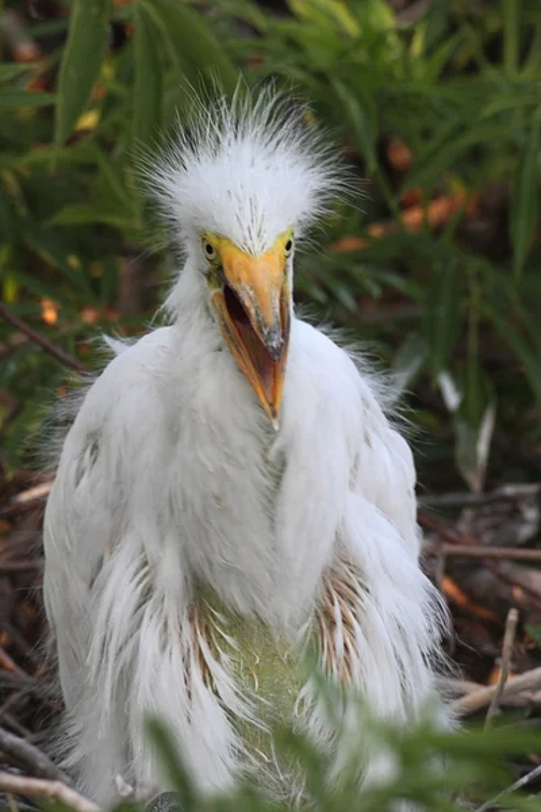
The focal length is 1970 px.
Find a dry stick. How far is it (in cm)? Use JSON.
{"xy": [503, 665], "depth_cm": 108.1}
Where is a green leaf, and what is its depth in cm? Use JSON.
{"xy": [475, 426], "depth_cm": 139.2}
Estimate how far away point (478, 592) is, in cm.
136.8
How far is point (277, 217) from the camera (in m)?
0.947
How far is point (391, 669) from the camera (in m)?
1.041
